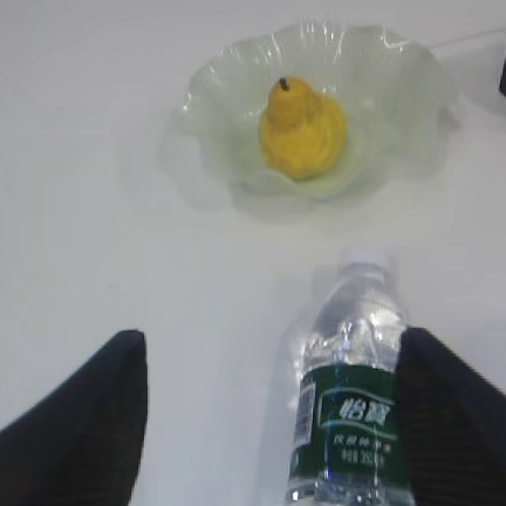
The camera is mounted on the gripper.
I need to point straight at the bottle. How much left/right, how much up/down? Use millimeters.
37 mm right / 122 mm down
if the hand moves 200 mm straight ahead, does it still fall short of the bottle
No
